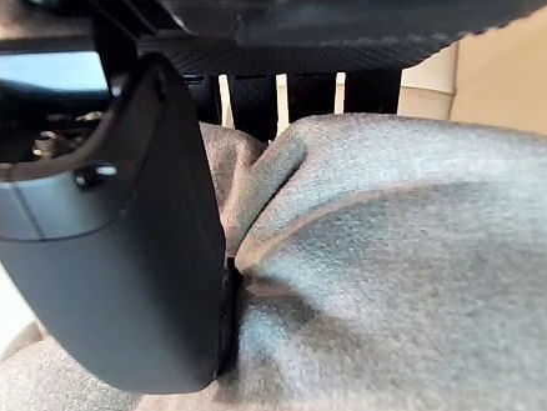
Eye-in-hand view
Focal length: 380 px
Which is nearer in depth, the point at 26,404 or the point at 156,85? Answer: The point at 156,85
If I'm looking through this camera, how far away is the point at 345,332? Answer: About 7.4 cm
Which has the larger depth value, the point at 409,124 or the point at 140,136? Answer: The point at 409,124
